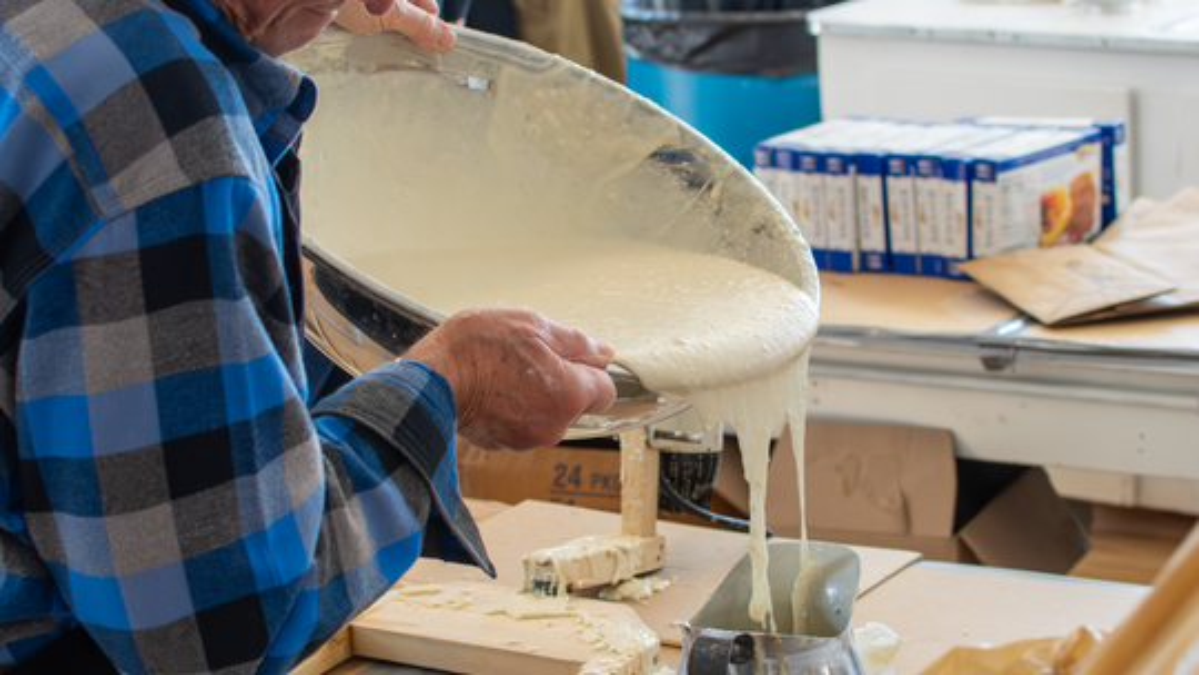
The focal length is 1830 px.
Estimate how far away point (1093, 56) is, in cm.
227.0
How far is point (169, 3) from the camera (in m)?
1.034
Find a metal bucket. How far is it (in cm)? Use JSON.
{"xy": [476, 96], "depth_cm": 142.4}
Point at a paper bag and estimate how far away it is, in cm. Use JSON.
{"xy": [1064, 280], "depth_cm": 193.7}
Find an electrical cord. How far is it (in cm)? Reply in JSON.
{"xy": [704, 511], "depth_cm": 165.1}
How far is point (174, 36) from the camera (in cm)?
101.5
